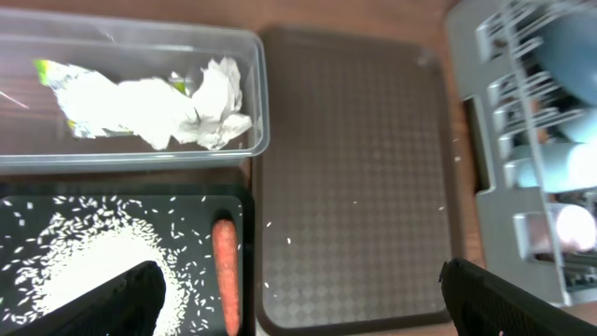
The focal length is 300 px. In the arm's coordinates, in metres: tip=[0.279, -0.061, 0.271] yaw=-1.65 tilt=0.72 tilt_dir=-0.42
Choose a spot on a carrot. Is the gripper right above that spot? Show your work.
Carrot: at (225, 231)
Going straight down, the gripper lands at: (234, 245)
Offset right in the image ≈ -0.010 m
Offset up in the image ≈ 0.014 m
Image right, in the arm's axes = (cos(yaw), sin(yaw)) = (cos(-1.65), sin(-1.65)) = (-0.079, -0.997)
Image up, in the arm's axes = (-sin(yaw), cos(yaw)) = (0.997, -0.079)
Move = offset right · image right + offset up · image up = -0.010 · (-0.079, -0.997) + 0.014 · (0.997, -0.079) = (0.015, 0.009) m
Target = tip + move = (0.279, -0.061) + (0.015, 0.009) = (0.294, -0.052) m
Distance to move = √(0.015² + 0.009²) = 0.017 m
Lined up (within 0.02 m)? 0.017 < 0.02, so yes
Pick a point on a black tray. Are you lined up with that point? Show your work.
Black tray: at (229, 203)
Going straight down, the gripper lands at: (234, 245)
Offset right in the image ≈ -0.007 m
Offset up in the image ≈ 0.048 m
Image right, in the arm's axes = (cos(yaw), sin(yaw)) = (cos(-1.65), sin(-1.65)) = (-0.079, -0.997)
Image up, in the arm's axes = (-sin(yaw), cos(yaw)) = (0.997, -0.079)
Move = offset right · image right + offset up · image up = -0.007 · (-0.079, -0.997) + 0.048 · (0.997, -0.079) = (0.048, 0.003) m
Target = tip + move = (0.279, -0.061) + (0.048, 0.003) = (0.327, -0.058) m
Distance to move = √(0.048² + 0.003²) = 0.048 m
Lined up (within 0.02 m)? 0.048 ≥ 0.02, so no
